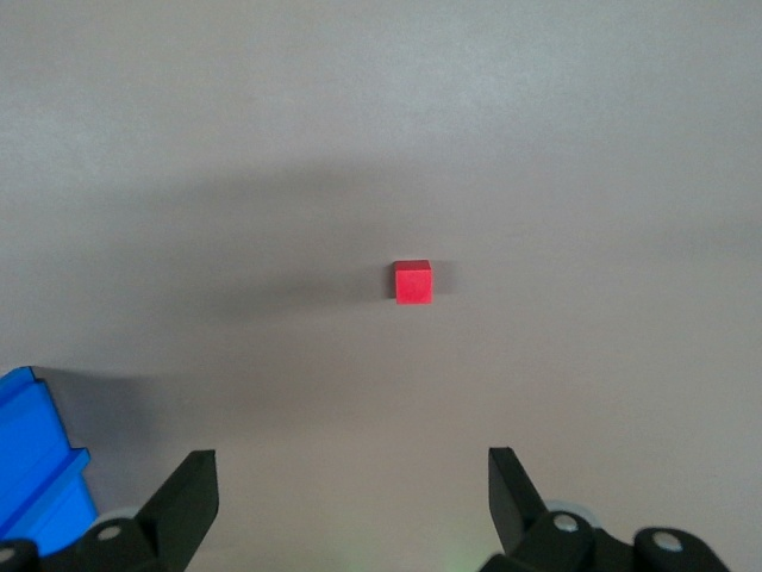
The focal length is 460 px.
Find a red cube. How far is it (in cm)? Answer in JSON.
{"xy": [413, 277], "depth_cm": 45.1}
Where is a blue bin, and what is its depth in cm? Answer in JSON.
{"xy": [45, 503], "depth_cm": 48.9}
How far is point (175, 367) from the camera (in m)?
0.519
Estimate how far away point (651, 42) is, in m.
0.409
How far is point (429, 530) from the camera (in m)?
0.602
